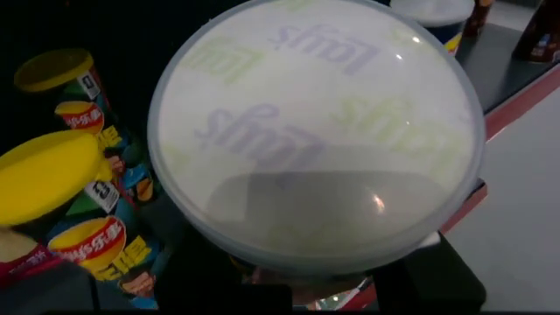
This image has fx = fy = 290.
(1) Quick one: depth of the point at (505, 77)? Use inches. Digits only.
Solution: 19.1
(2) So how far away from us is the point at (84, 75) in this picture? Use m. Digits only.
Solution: 0.277
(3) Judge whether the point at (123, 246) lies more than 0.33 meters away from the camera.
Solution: No.
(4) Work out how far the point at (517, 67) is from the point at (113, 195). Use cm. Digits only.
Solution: 64.7
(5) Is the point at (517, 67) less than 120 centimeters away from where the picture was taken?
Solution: Yes.
